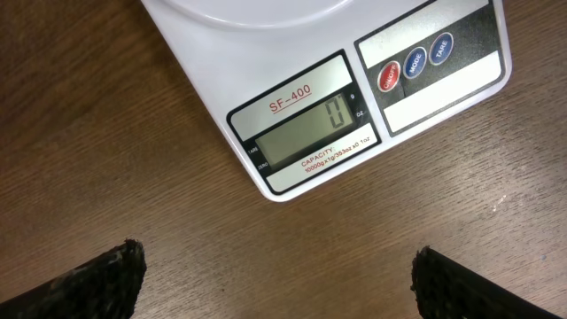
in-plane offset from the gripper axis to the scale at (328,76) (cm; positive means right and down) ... (2.3, -4.6)
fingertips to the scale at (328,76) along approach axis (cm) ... 7.8
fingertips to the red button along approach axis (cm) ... 8.2
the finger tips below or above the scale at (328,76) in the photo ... below
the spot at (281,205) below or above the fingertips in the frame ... above
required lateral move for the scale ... right
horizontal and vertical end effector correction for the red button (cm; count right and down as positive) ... (5.5, -4.6)
